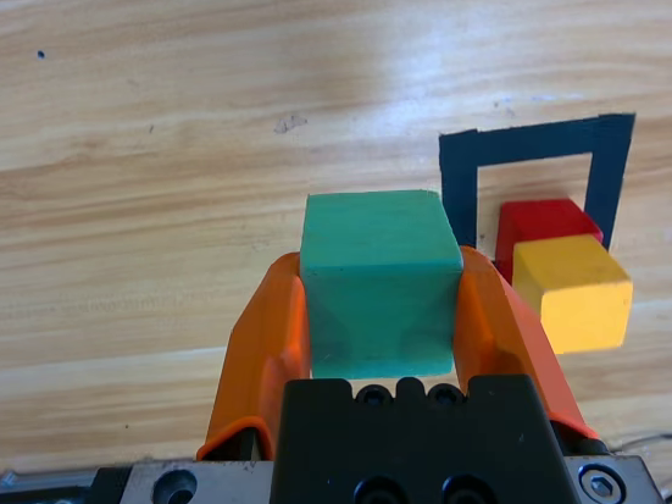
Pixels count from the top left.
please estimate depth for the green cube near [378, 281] about 12.2 cm
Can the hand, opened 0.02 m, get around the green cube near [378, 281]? no
